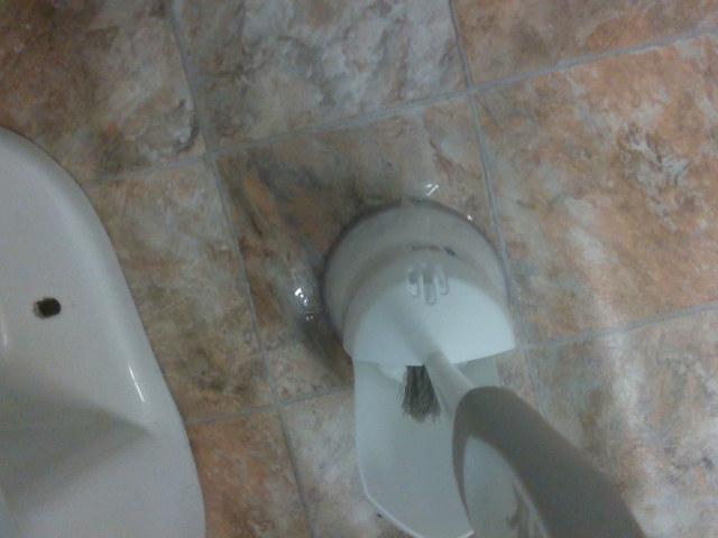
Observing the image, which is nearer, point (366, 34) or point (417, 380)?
point (417, 380)

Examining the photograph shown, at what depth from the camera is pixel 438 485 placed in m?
0.39

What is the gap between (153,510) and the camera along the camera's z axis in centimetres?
48.4

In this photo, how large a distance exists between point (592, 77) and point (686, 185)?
0.10 m

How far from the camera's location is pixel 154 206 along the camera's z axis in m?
0.51

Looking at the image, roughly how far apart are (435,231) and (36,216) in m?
0.28

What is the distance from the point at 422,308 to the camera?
0.34 meters

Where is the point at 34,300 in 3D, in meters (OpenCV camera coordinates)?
(-0.236, 0.029, 0.499)

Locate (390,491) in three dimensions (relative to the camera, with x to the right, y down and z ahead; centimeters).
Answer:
(1.7, 12.8, 38.1)

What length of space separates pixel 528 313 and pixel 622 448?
5.03 inches

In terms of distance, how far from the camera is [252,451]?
1.747ft

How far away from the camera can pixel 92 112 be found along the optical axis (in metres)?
0.50

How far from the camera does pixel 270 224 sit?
0.50 metres

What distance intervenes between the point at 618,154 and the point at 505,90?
0.305 ft

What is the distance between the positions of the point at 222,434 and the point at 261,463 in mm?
38

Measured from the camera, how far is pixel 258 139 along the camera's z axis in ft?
1.62

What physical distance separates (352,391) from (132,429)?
0.16m

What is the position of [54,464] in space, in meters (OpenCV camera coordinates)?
(-0.198, 0.132, 0.445)

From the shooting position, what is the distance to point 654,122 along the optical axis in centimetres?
48.5

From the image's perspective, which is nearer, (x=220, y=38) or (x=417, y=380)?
(x=417, y=380)

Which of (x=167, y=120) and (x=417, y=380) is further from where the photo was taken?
(x=167, y=120)
